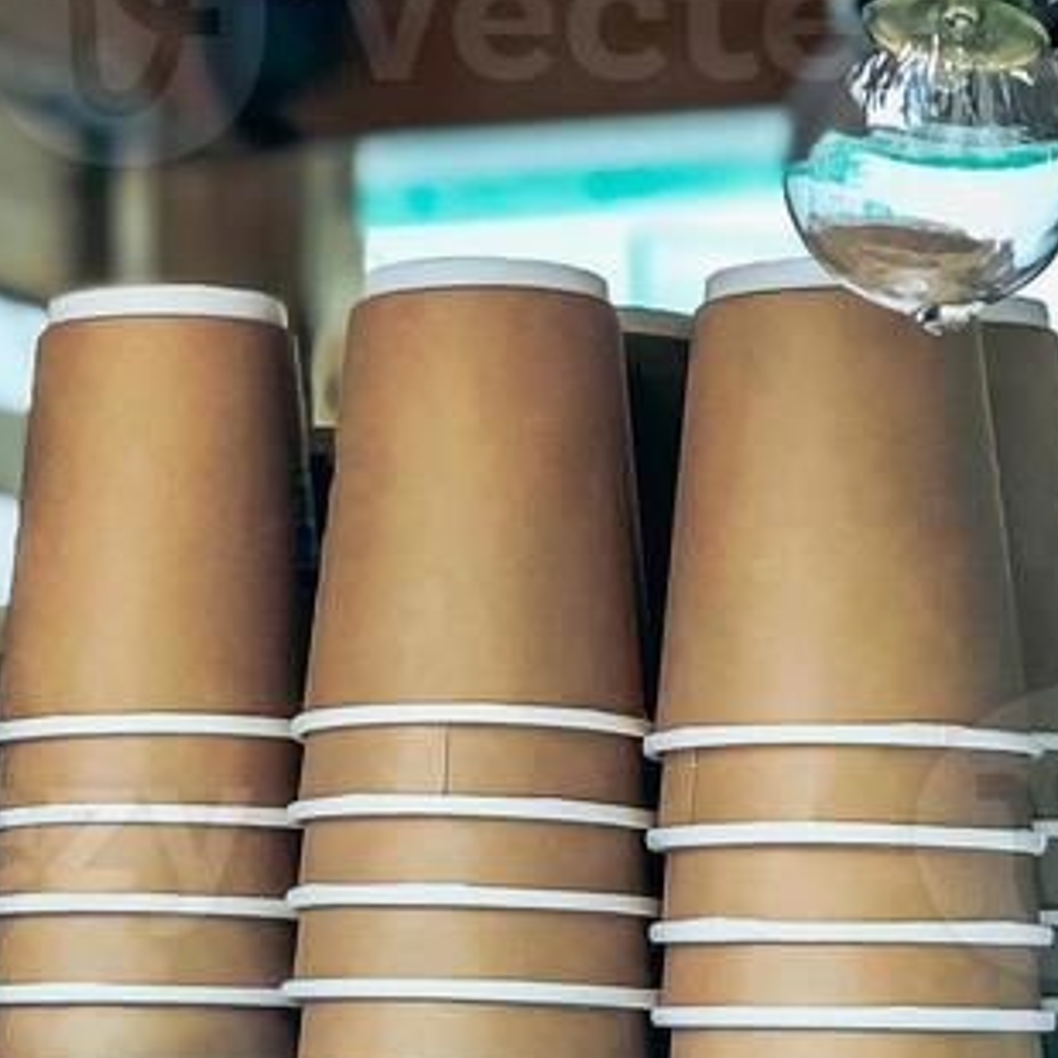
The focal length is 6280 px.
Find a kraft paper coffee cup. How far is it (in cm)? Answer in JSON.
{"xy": [837, 518], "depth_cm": 145.8}
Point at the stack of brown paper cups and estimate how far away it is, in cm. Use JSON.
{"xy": [844, 731], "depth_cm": 143.4}
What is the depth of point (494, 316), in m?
1.51
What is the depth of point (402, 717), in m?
1.47
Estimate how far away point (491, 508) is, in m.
1.49
